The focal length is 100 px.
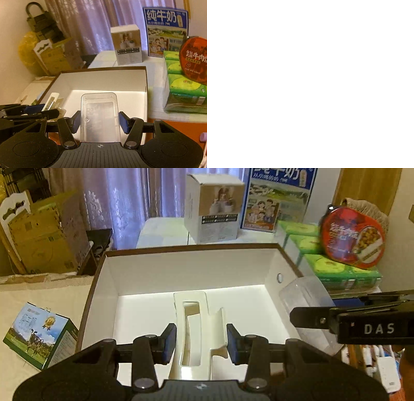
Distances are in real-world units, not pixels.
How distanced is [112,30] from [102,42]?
1204 mm

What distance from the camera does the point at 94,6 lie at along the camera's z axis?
1.18 metres

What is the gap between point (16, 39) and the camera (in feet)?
3.33

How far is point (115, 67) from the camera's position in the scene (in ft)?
1.14

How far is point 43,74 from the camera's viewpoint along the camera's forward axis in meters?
1.38

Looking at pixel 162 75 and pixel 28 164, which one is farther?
pixel 162 75

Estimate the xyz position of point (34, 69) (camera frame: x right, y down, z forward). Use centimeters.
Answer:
(-106.0, -22.9, 136.0)

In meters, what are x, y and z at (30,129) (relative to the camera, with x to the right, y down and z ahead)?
(-0.059, 0.036, 0.064)

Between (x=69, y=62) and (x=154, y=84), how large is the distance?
37.51 inches

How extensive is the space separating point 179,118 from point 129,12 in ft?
4.44

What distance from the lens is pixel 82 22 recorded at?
140.9cm

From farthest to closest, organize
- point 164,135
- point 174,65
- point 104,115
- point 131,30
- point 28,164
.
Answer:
point 131,30
point 174,65
point 104,115
point 164,135
point 28,164

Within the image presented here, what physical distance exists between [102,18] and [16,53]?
133.0cm

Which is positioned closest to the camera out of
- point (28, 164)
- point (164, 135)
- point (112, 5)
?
point (28, 164)

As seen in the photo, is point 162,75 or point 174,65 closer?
point 174,65

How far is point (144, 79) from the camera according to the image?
341 millimetres

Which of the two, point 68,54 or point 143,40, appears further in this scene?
point 143,40

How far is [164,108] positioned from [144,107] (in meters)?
0.07

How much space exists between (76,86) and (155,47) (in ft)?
1.47

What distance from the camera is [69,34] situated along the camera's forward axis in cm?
163.9

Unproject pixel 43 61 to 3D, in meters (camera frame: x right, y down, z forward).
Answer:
(-0.765, -0.300, 1.178)

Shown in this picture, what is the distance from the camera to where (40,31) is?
132.1 cm

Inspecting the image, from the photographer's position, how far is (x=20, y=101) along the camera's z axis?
42.87 inches
